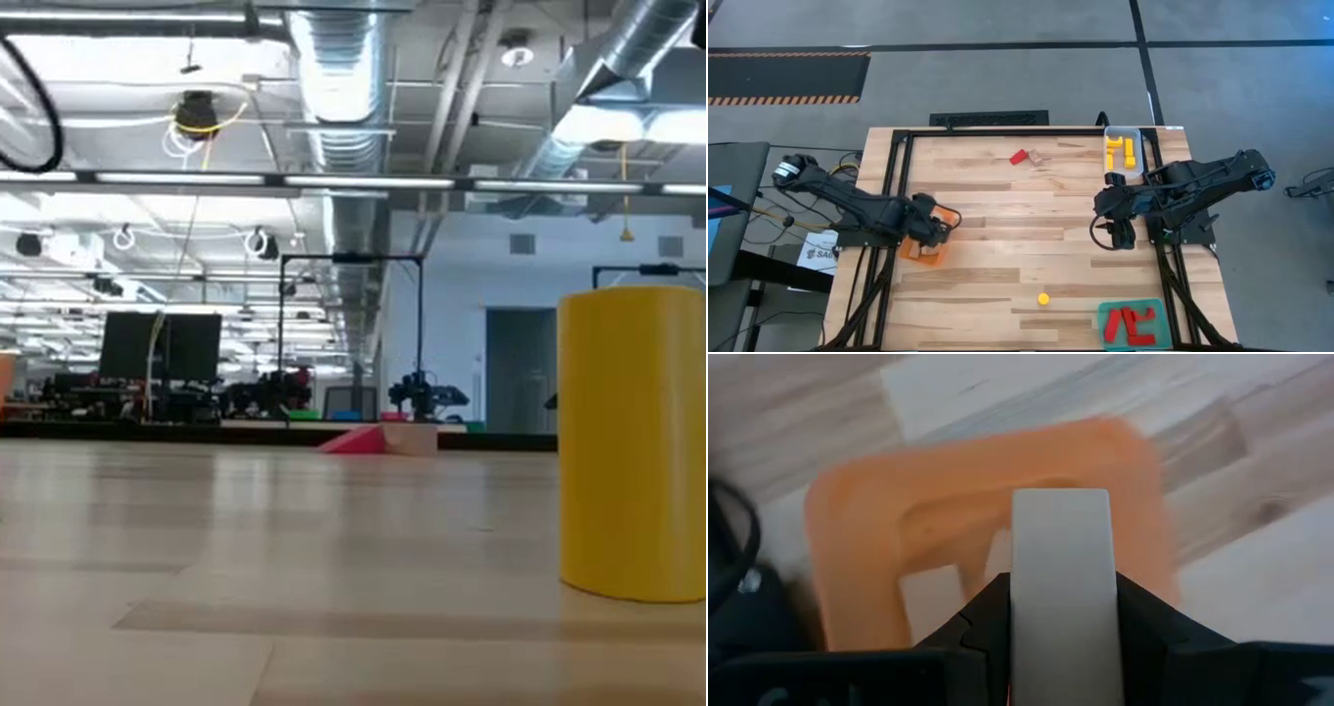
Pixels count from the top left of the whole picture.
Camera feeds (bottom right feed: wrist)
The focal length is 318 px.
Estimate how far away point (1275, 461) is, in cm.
19.5
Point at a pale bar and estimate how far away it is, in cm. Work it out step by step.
Location: (1061, 589)
Opposite edges: (1010, 597), (1116, 597)
Size in the image = 1116 - 1010 = 106 px
True size ≈ 2.9 cm
Depth = focal length × true size / size in the image = 318 × 2.9 / 106 = 8.7 cm
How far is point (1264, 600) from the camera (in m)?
0.195
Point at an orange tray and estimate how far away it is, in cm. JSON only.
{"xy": [855, 521], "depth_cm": 16.9}
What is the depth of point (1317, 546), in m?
0.198
